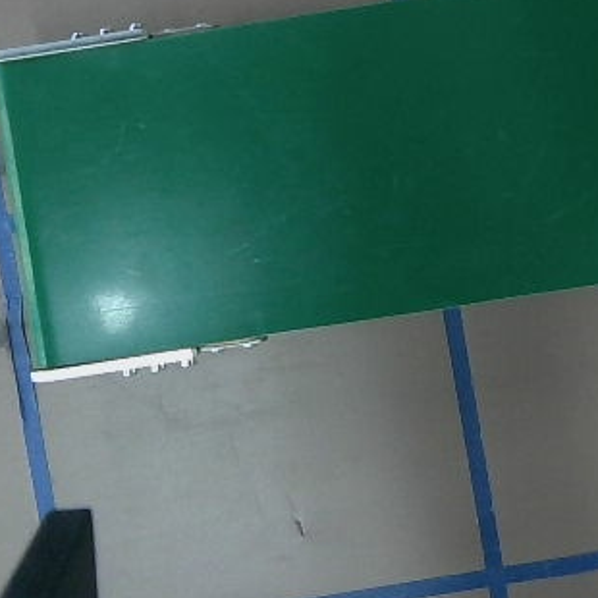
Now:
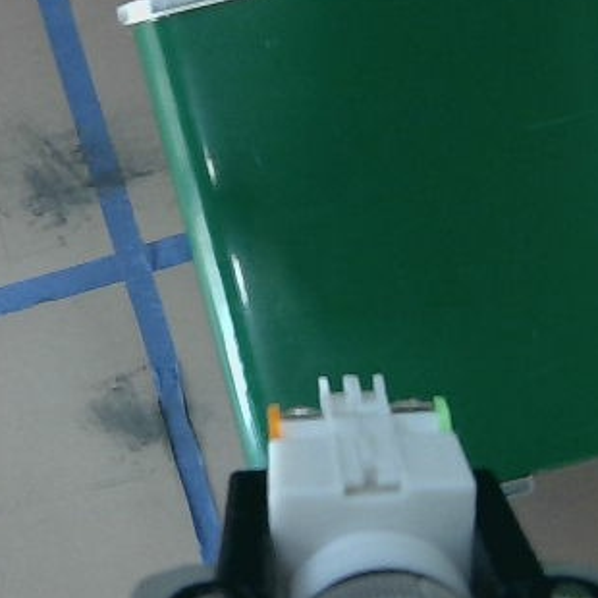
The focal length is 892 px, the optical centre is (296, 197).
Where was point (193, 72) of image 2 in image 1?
[17, 94]
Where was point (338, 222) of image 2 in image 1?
[91, 185]
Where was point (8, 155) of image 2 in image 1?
out of view
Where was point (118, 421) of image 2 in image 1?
out of view
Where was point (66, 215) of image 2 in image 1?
out of view
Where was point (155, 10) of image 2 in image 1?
out of view
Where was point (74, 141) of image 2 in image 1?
out of view
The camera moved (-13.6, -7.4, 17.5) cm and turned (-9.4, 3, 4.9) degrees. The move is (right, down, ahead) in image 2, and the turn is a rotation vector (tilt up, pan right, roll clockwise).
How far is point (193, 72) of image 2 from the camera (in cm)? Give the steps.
Same point in image 1: (17, 94)
Lens distortion: small
Without the rotation = (17, 94) rotated by (9.4, -3, -4.9) degrees = (-60, -34)
Disparity in x = -60 − 193 = -253 px
Pixels from centre = -60 − 296 = -356 px
Depth = (focal length × move right − pixels from centre × move ahead) / disparity = (892 × (-13.6) − (-356) × 17.5) / (-253) = (-12131.2 − (-6230)) / (-253) = -5901.2 / (-253) = 23.3 cm
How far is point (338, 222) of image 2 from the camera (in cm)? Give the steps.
Same point in image 1: (91, 185)
Lens distortion: small
Without the rotation = (91, 185) rotated by (9.4, -3, -4.9) degrees = (31, 56)
Disparity in x = 31 − 338 = -307 px
Pixels from centre = 31 − 296 = -265 px
Depth = (focal length × move right − pixels from centre × move ahead) / disparity = (892 × (-13.6) − (-265) × 17.5) / (-307) = (-12131.2 − (-4637.5)) / (-307) = -7493.7 / (-307) = 24.4 cm
